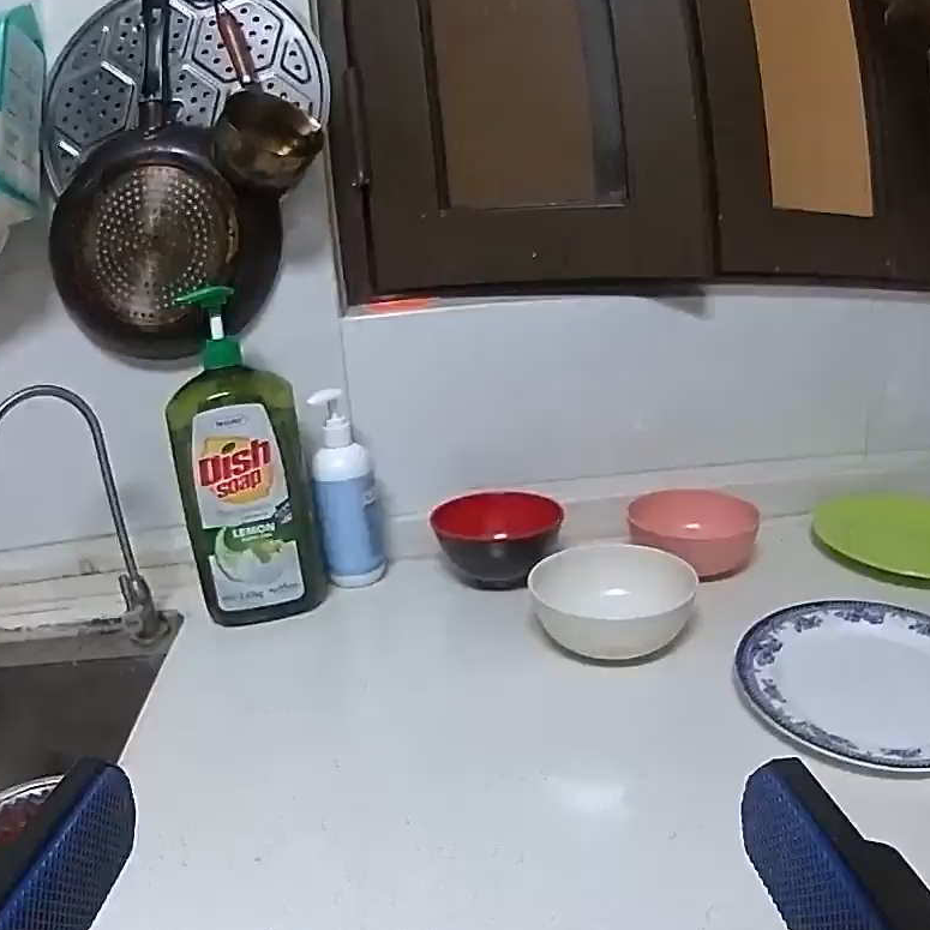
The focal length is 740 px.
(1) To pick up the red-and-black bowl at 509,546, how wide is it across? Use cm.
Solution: Approx. 10.1 centimetres.
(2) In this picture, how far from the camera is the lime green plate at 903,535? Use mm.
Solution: Approx. 677 millimetres.
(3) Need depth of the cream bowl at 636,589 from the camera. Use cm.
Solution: Approx. 58.9 centimetres.
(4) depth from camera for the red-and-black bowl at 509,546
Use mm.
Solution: Approx. 617 millimetres.
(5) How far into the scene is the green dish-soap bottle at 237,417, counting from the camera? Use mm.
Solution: Approx. 574 millimetres.
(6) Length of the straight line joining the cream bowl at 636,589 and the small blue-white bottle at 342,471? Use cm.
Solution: Approx. 27.5 centimetres.
